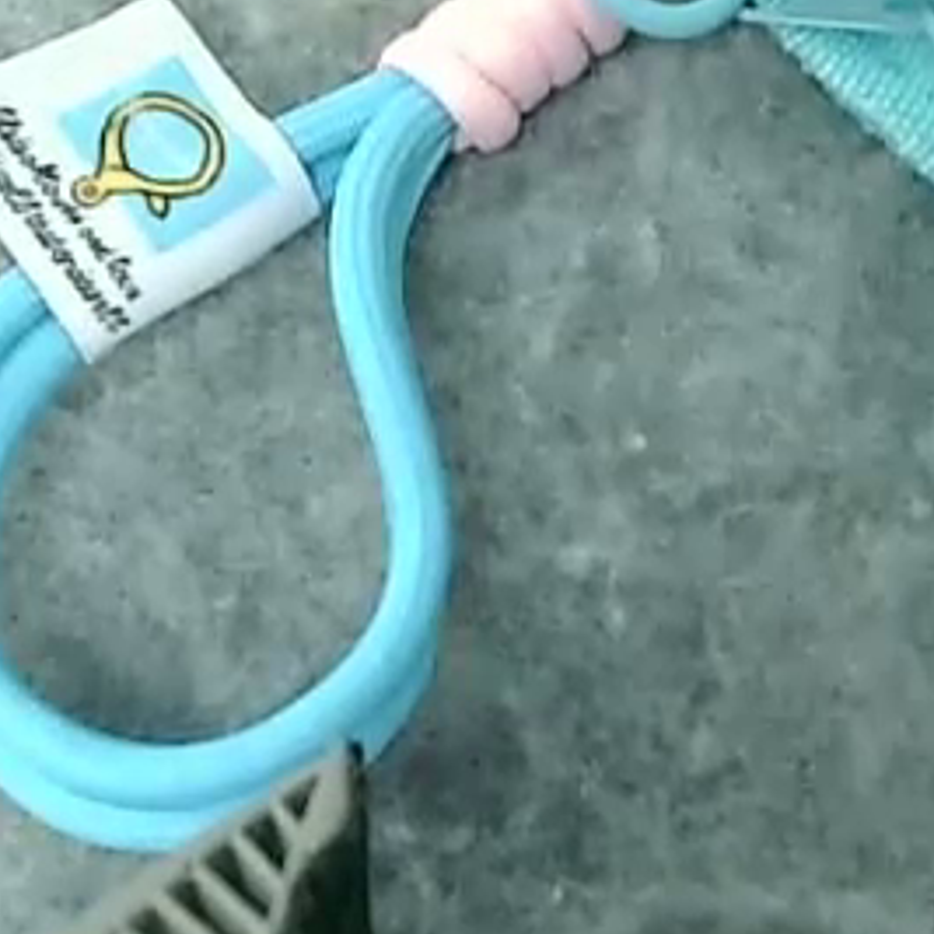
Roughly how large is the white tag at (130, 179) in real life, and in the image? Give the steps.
Physical size ≈ 3.2 cm
Opposite edges: (39, 48), (205, 287)
Size in pixels = √((205 − 39)² + (287 − 48)²) = 291 px
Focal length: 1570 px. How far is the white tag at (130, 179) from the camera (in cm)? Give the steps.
Distance from the camera = focal length × physical size ÷ size in pixels = 1570 × 3.2 ÷ 291 = 17.3 cm
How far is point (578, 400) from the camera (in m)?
0.162
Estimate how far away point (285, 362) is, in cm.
16.5
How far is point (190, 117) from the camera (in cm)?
16.6
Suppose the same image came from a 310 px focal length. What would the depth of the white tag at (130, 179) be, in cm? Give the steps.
Distance from the camera = focal length × physical size ÷ size in pixels = 310 × 3.2 ÷ 291 = 3.4 cm
